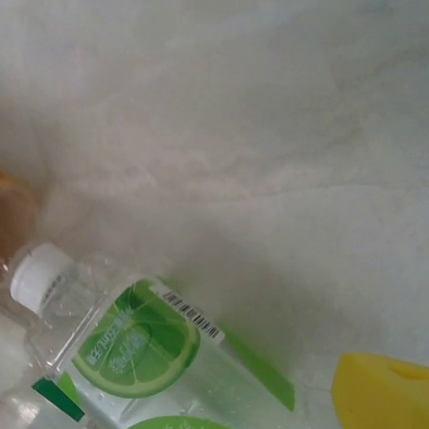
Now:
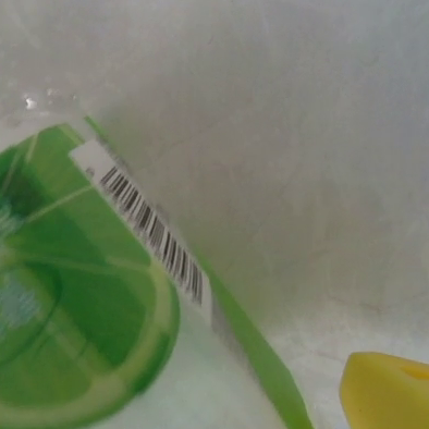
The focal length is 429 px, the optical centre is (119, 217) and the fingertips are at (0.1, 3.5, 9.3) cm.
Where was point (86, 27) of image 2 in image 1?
[150, 239]
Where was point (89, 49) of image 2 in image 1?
[153, 247]
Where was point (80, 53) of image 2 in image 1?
[150, 250]
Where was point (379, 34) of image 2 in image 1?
[279, 215]
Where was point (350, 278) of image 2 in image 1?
[315, 337]
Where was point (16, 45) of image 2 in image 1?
[123, 252]
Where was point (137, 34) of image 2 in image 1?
[173, 238]
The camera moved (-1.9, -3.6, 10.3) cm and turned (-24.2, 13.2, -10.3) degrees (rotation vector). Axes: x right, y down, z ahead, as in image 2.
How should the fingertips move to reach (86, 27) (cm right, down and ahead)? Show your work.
Same point in image 1: (150, 239)
Lens distortion: small
With the camera's turn undone = (150, 239) rotated by (24.2, -13.2, 10.3) degrees = (61, 46)
Parallax in x = 61 − 86 = -25 px
Pixels from centre = 61 − 119 = -58 px
Depth = (focal length × move right − pixels from centre × move ahead) / parallax = (429 × (-1.9) − (-58) × 10.3) / (-25) = (-815.1 − (-597.4)) / (-25) = -217.7 / (-25) = 8.7 cm
Right of the camera = (x − centre x) × depth / focal length = (86 − 119) × 8.7 / 429 = -0.7 cm
Down from the camera = (y − centre y) × depth / focal length = (27 − 217) × 8.7 / 429 = -3.9 cm
Offset = (right, down, depth) − fingertips = (-0.7, -3.9, 8.7) − (0.1, 3.5, 9.3) = (-0.8, -7.4, -0.6) cm
Between the fingers? no
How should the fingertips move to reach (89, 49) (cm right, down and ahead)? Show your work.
Same point in image 1: (153, 247)
Lens distortion: small, but the parallax is too slight for a reliable depth
Depth by eye ≈ 9.7 cm
Right of the camera = (x − centre x) × depth / focal length = (89 − 119) × 9.7 / 429 = -0.7 cm
Down from the camera = (y − centre y) × depth / focal length = (49 − 217) × 9.7 / 429 = -3.8 cm
Offset = (right, down, depth) − fingertips = (-0.7, -3.8, 9.7) − (0.1, 3.5, 9.3) = (-0.8, -7.3, 0.4) cm
Between the fingers? no
